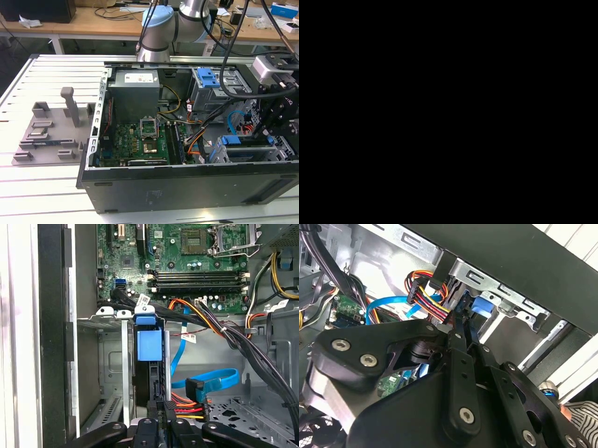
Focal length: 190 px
### Which has the larger depth value, point x=12, y=382 or point x=133, y=301?
point x=12, y=382

### Which has the larger depth value, point x=139, y=333 or point x=256, y=327?
point x=256, y=327

### Which has the larger depth value, point x=112, y=271 or point x=109, y=409?
point x=112, y=271

### Report the depth value at the drive cage at pixel x=110, y=364. [cm]
31.4

### Camera-to-point x=254, y=302 range? [cm]
29.4

